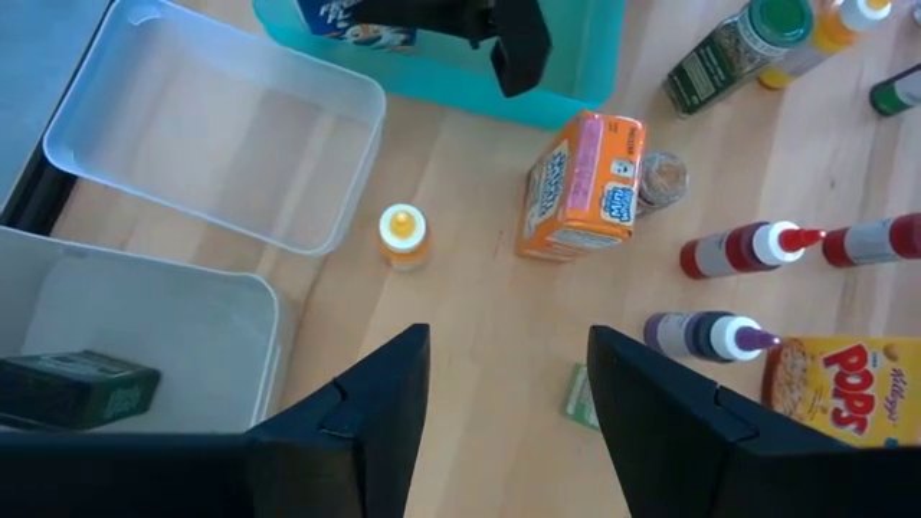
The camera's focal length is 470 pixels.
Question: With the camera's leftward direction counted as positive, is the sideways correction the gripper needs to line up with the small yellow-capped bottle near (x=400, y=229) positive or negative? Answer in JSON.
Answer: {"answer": "positive"}

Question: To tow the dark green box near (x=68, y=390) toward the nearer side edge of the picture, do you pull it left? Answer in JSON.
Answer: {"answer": "yes"}

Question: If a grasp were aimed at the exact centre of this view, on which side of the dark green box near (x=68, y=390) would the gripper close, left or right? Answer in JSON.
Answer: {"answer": "right"}

